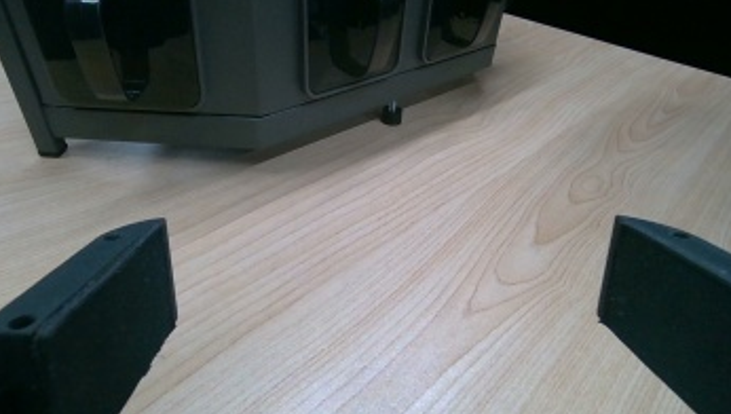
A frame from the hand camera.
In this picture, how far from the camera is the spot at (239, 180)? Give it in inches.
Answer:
Approx. 10.4 inches.
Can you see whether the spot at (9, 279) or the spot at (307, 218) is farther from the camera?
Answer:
The spot at (307, 218).
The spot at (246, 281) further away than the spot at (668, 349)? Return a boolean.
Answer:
True
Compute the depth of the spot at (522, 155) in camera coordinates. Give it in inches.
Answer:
Approx. 12.9 inches.
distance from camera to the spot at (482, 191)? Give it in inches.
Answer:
Approx. 11.1 inches.
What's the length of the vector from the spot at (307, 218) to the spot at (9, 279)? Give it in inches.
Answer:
Approx. 5.3 inches.
